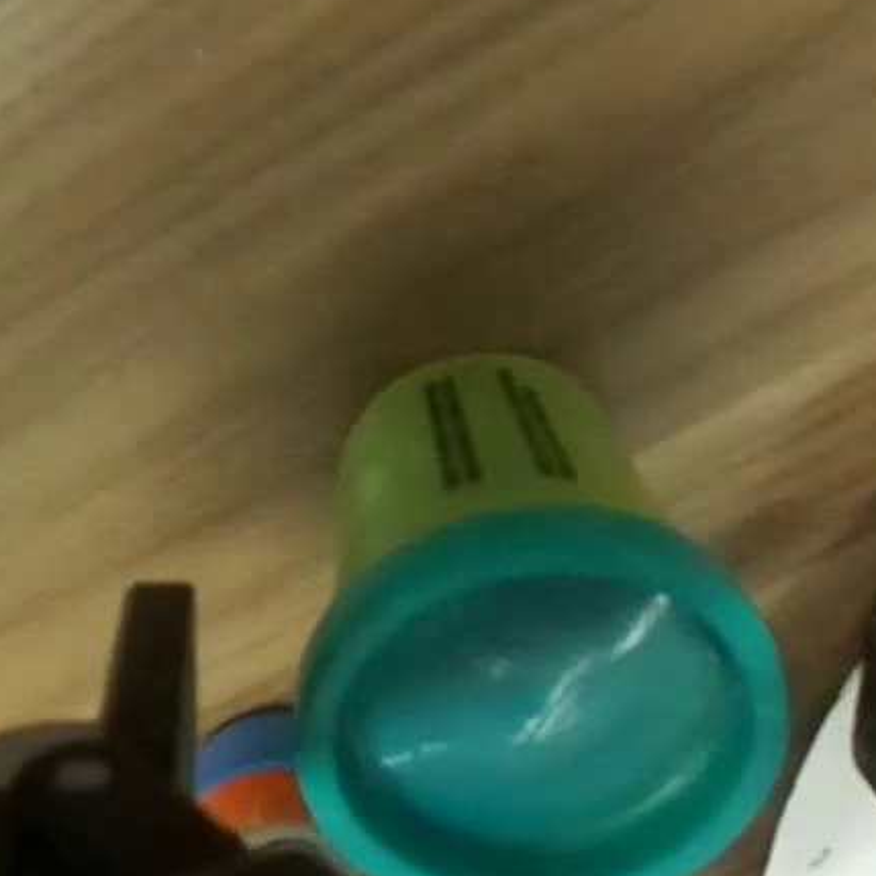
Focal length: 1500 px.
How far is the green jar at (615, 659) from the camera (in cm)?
15.1
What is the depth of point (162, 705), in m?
0.131
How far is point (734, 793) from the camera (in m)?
0.157
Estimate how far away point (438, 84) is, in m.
0.176
